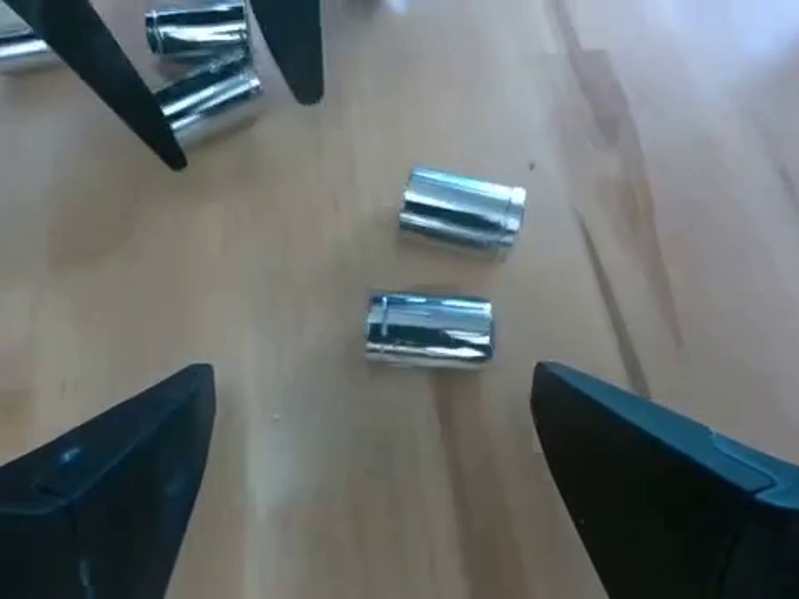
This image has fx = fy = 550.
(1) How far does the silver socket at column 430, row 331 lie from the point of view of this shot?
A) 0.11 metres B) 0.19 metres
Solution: A) 0.11 metres
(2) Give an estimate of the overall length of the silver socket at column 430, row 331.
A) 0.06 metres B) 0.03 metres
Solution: B) 0.03 metres
